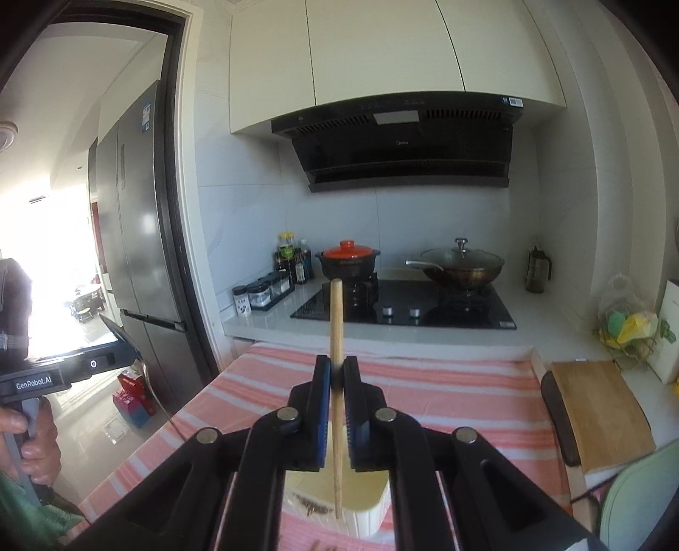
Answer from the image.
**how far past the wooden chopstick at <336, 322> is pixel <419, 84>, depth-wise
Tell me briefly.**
About 17.6 inches further away.

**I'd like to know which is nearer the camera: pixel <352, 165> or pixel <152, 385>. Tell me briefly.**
Going with pixel <352, 165>.

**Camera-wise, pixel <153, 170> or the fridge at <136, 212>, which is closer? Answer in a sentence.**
The closer one is pixel <153, 170>.

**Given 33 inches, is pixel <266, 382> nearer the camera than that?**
yes

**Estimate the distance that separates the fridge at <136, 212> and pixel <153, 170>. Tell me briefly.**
Close to 9.3 inches.

